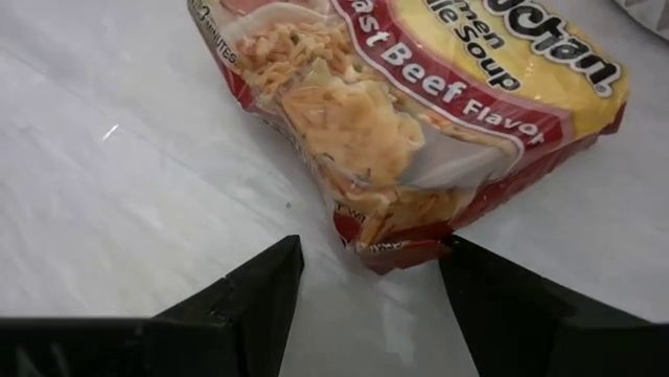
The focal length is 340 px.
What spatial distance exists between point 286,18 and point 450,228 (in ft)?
0.28

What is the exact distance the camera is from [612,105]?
0.318 feet

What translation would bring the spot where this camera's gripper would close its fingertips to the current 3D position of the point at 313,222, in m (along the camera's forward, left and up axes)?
(0.008, 0.019, 0.007)

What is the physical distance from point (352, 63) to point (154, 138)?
0.264 ft

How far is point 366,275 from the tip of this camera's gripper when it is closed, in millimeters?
10

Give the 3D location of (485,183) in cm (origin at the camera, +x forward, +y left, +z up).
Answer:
(9.3, -4.1, 0.2)

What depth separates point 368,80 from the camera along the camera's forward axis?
98mm

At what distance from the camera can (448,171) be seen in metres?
0.09

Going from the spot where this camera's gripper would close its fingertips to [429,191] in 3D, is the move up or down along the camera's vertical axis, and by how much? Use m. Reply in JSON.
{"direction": "up", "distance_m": 0.018}

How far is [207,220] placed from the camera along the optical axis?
0.12m

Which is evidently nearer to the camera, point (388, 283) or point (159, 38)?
point (388, 283)

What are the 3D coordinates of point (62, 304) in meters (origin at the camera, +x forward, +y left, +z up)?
(0.106, 0.087, -0.036)

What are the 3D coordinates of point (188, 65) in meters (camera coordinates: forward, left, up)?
(0.139, 0.061, 0.052)

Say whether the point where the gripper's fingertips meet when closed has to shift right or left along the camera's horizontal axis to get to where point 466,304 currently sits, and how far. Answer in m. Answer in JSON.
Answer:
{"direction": "right", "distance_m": 0.024}

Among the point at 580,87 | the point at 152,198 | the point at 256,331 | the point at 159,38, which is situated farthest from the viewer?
the point at 159,38

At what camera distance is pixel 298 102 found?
0.320 ft

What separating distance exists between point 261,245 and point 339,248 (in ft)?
0.09

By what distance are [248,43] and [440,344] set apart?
112 mm

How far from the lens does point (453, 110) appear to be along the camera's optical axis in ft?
0.31

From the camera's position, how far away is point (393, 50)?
0.10m

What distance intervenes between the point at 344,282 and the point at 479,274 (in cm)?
4.5

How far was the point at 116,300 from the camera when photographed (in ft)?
0.35

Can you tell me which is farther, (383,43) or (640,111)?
(640,111)

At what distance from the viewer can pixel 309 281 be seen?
0.11 m

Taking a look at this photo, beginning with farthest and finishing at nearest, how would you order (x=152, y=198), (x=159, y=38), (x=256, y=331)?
1. (x=159, y=38)
2. (x=152, y=198)
3. (x=256, y=331)

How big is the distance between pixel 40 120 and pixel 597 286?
8.30 inches

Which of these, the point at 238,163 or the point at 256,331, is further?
the point at 238,163
